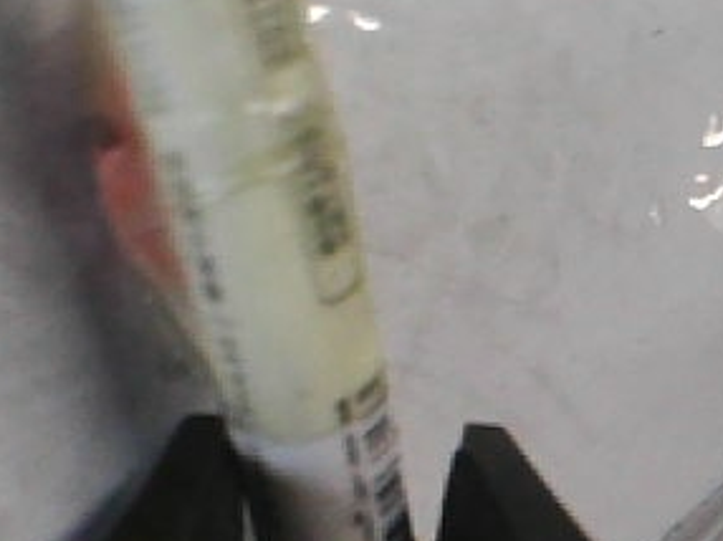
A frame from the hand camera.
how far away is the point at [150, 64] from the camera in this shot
The depth is 3.7 inches.
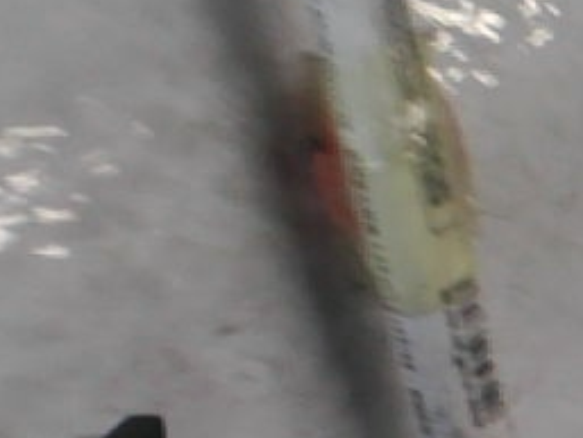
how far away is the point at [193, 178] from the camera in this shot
The depth is 6.7 inches.
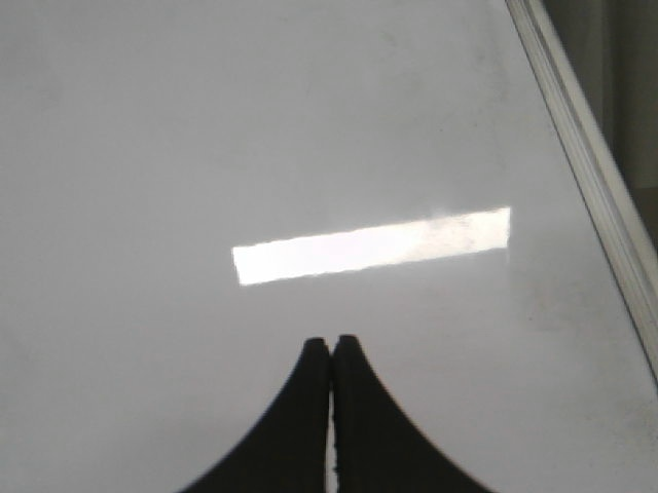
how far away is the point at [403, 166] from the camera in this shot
The depth is 10.3 inches.
